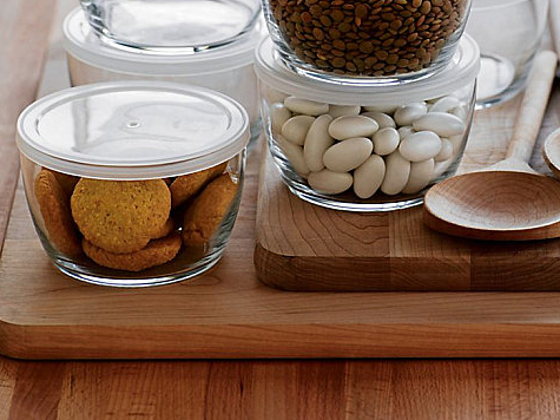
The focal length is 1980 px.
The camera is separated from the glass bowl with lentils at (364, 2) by 102.9 cm.
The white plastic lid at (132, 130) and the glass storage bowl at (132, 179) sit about 4.1 cm from each other.
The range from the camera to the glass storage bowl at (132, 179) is 101.6 cm.
